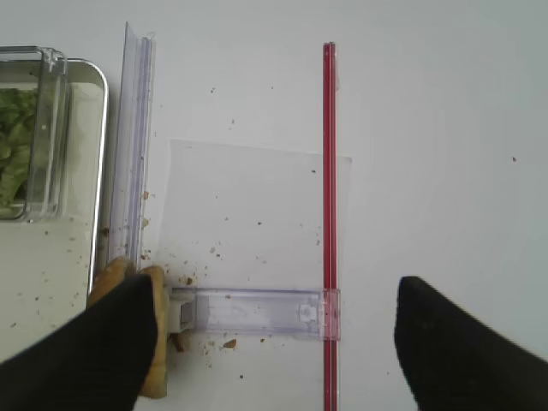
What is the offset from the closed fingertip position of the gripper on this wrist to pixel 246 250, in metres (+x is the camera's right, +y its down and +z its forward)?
(-0.025, 0.015, 0.225)

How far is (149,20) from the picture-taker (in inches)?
15.00

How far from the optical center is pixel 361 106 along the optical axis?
36.2 cm

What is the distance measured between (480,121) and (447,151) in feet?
0.13

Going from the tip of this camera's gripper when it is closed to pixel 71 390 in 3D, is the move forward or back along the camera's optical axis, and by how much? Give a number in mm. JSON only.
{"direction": "back", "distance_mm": 44}

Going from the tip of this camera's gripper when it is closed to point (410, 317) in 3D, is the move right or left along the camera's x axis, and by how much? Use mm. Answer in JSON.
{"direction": "right", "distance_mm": 34}

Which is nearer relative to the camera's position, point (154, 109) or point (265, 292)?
point (265, 292)

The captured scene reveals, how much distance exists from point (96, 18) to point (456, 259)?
1.237 feet

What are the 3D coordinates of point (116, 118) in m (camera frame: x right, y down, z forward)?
(-0.138, -0.064, 0.363)

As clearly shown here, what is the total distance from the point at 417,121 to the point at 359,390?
0.22 m

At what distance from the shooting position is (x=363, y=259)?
0.34 metres

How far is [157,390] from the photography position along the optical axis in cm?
26.4

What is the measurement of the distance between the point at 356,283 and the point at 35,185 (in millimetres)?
260

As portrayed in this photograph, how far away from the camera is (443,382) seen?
90mm

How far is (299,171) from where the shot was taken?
354 millimetres

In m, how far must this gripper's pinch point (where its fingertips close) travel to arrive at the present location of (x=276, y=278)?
0.22

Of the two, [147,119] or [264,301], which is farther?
[147,119]

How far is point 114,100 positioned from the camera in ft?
1.20

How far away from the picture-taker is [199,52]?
37.5 cm

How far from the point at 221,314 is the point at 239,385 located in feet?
0.18

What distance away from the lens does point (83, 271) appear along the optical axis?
1.131ft

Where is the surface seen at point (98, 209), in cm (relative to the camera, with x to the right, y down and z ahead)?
(-14.5, 1.4, 34.1)

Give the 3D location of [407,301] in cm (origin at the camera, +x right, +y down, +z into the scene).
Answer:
(3.4, 2.8, 10.9)

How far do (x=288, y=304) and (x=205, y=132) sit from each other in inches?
6.35

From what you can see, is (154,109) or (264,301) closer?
(264,301)
